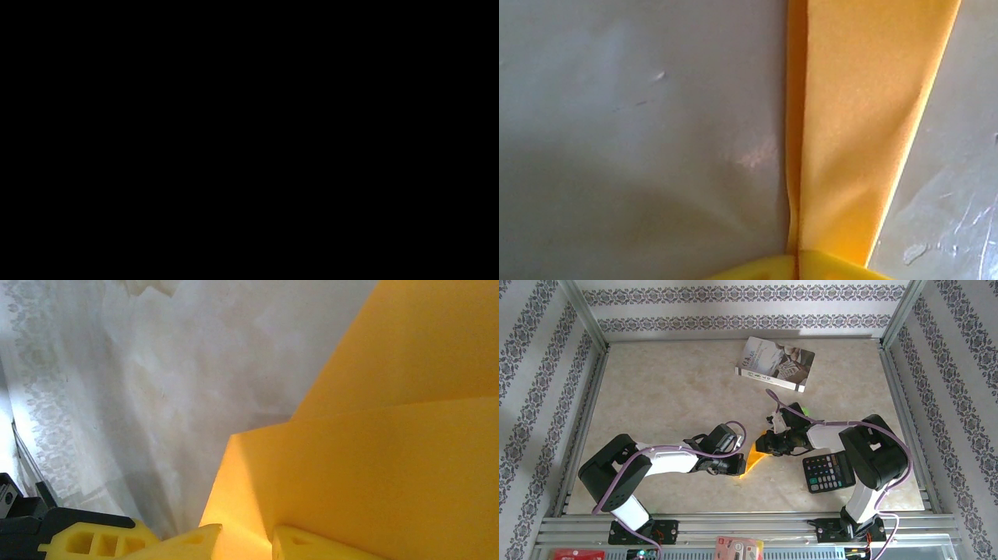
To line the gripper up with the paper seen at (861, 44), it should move 1.2 centimetres to the right and 4.2 centimetres up.
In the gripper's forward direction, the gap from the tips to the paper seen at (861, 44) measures 1.3 centimetres.
